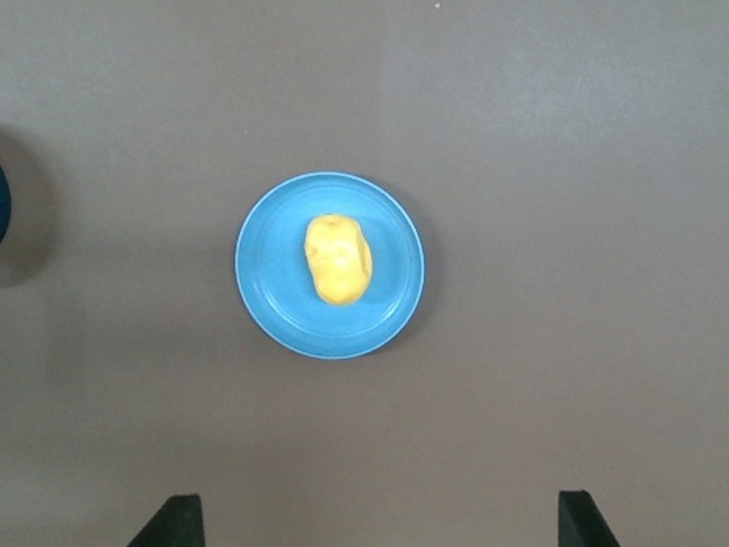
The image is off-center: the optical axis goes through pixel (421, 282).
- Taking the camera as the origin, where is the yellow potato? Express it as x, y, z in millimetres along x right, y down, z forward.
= [-80, -26, 594]
